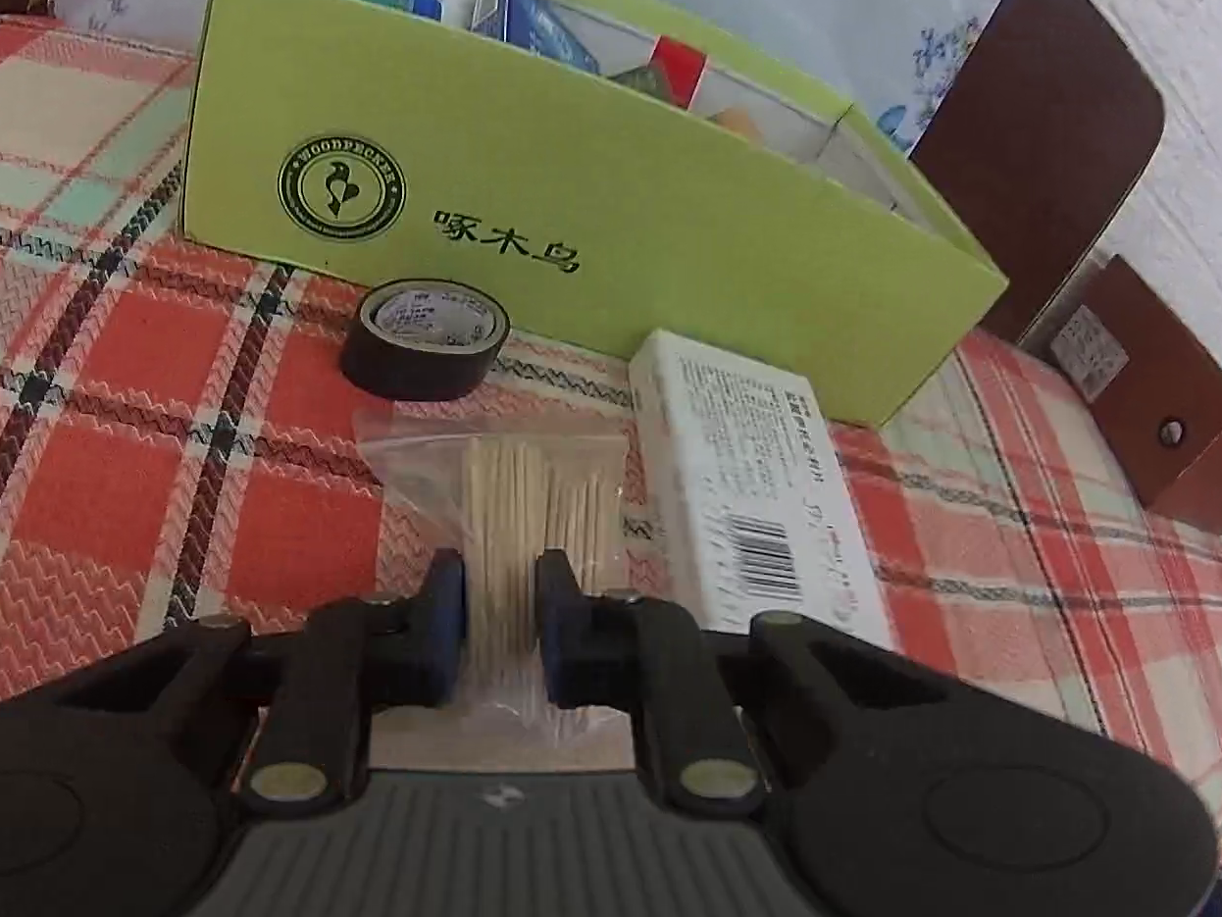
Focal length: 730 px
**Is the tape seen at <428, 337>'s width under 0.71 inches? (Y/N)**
N

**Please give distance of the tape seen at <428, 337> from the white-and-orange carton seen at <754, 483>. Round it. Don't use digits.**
Four inches

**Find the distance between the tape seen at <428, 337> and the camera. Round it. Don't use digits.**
Eight inches

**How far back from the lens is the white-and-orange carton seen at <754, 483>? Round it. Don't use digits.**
Seven inches

